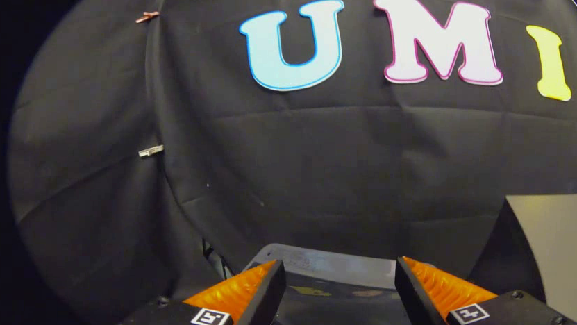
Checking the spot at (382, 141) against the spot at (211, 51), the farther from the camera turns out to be the spot at (211, 51).
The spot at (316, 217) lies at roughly 30.0 in from the camera.
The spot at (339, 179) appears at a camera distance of 26.7 in.
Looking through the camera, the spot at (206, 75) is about 28.5 in away.
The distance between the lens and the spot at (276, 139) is 28.1 in.
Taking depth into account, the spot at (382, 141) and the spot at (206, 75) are 25.4 in apart.
